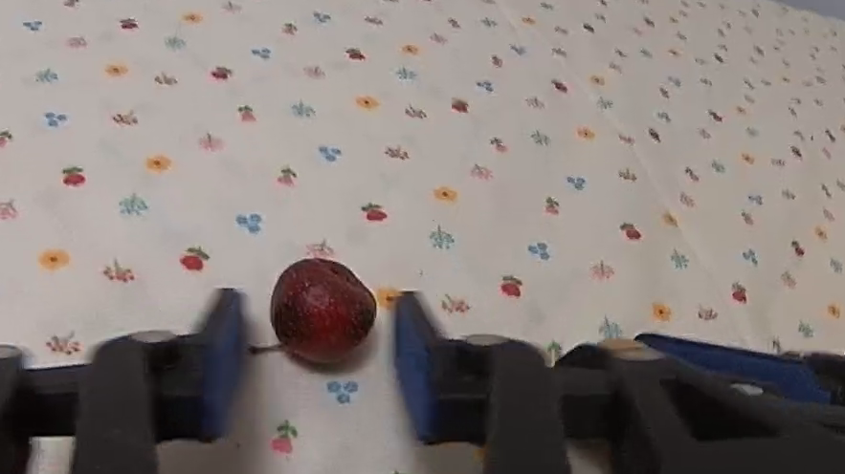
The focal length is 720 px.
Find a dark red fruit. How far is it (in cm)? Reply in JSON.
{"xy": [321, 305], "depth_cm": 15.6}
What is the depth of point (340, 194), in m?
0.21
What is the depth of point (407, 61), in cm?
28.0
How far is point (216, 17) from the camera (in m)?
0.28
